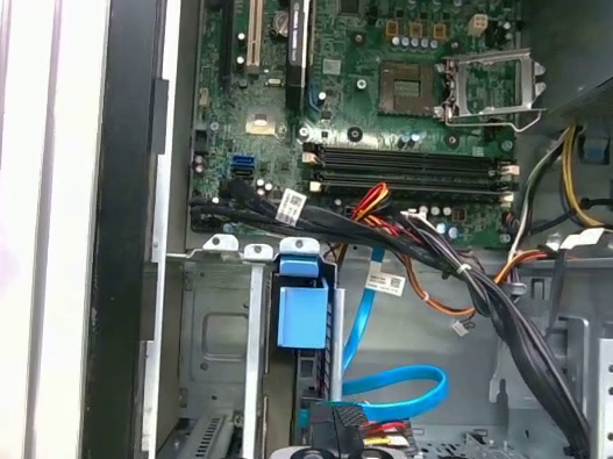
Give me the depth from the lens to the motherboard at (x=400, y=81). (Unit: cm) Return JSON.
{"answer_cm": 35.8}
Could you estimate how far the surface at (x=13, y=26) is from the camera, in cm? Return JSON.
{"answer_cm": 36.3}
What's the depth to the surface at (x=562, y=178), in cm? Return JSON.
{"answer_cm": 33.7}
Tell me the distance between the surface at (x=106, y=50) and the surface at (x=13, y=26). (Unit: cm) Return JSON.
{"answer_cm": 24.2}
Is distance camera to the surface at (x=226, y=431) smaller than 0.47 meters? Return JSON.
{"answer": true}
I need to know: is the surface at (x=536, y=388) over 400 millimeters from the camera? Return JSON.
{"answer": false}
